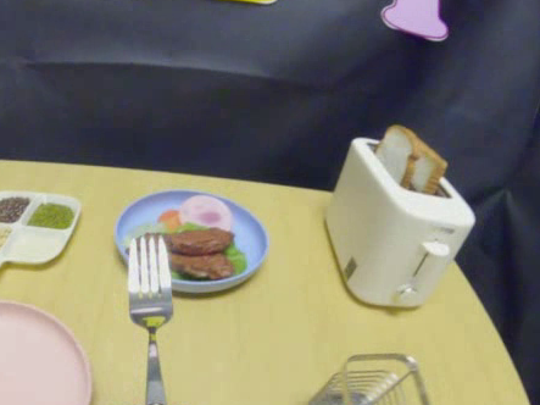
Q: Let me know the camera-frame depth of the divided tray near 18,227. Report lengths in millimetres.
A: 454 mm
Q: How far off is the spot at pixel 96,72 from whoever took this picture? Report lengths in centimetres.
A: 67.5 cm
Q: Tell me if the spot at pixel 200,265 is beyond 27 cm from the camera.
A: yes
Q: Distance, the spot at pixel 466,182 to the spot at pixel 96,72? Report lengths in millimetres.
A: 898 mm
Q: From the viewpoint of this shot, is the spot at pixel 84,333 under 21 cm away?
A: no
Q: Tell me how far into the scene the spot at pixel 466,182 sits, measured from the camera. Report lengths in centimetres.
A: 92.2 cm
